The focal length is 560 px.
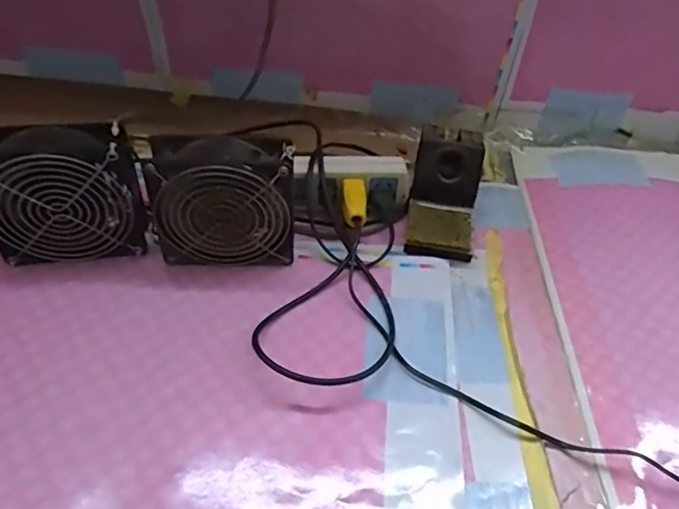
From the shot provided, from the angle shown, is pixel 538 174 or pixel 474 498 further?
pixel 538 174

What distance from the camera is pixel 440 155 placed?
597 millimetres

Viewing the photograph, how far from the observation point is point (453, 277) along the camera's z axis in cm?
54.0

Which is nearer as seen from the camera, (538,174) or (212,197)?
(212,197)

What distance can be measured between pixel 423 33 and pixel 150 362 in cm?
56.5

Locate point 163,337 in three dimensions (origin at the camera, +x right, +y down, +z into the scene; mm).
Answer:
(-146, 69, 476)

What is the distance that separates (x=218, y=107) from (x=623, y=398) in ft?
1.71

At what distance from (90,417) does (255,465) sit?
0.423 ft

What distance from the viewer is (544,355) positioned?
1.573ft

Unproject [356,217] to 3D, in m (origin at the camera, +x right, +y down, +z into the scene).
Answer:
(0.017, -0.037, 0.556)

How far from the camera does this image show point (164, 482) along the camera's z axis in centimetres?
39.0

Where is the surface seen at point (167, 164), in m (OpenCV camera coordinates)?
(-0.141, -0.074, 0.472)

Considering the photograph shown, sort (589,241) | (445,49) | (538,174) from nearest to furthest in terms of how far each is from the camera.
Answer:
(589,241) < (538,174) < (445,49)

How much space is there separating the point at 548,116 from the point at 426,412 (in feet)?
1.44

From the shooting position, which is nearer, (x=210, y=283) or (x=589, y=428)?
(x=589, y=428)

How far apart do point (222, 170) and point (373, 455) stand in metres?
0.25

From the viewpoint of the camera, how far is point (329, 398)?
0.44 metres

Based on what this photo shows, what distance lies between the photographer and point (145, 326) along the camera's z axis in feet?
1.58

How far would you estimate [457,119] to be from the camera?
70.1 centimetres

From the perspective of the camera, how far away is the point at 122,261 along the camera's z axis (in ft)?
1.76

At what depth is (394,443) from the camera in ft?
1.37

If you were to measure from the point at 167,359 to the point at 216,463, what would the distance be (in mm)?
101

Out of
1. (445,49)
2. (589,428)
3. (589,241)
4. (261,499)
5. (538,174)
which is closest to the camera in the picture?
(261,499)
